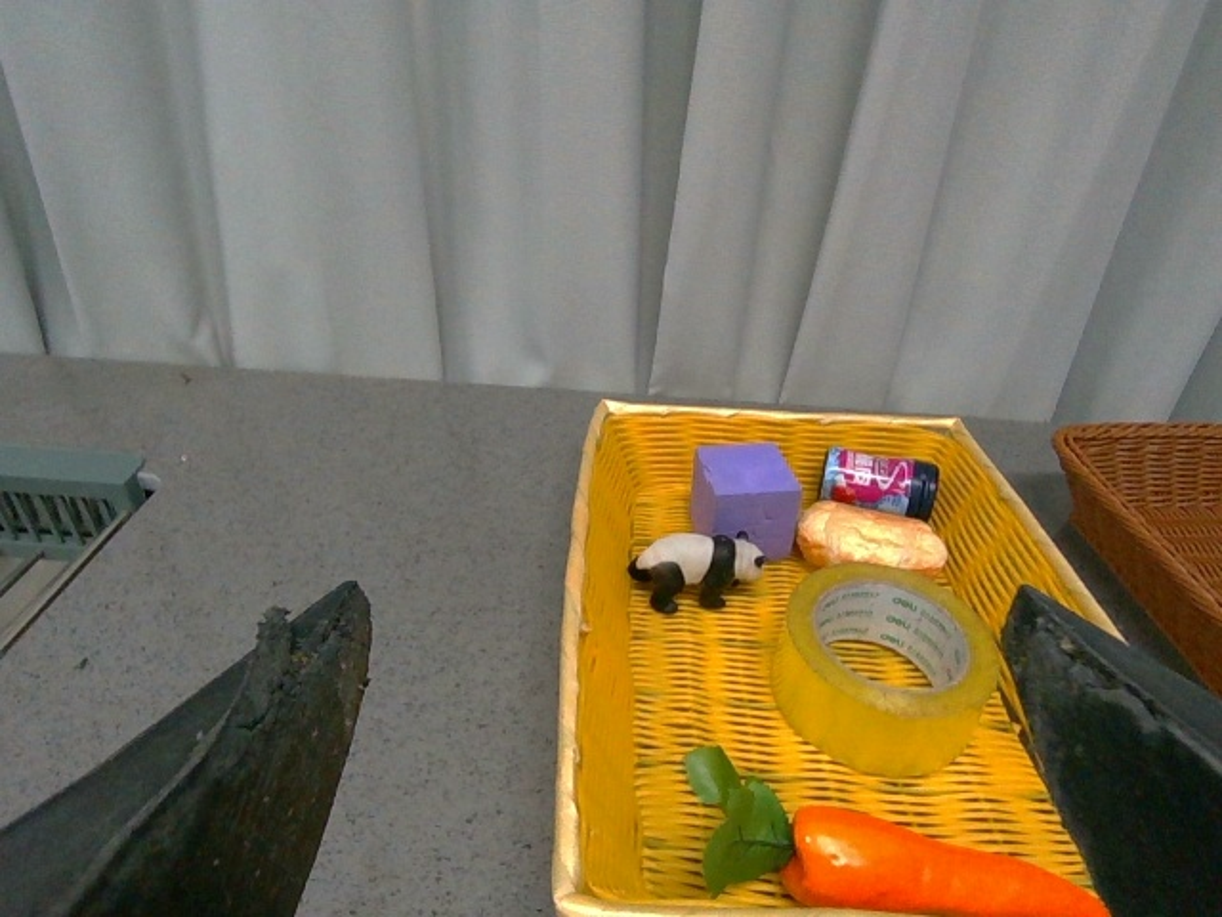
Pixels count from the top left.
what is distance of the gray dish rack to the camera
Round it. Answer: 0.59 m, roughly.
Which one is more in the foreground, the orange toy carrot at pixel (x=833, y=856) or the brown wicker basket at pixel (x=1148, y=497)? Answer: It looks like the orange toy carrot is nearer.
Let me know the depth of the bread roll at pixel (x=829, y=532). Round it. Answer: I'd estimate 0.49 m.
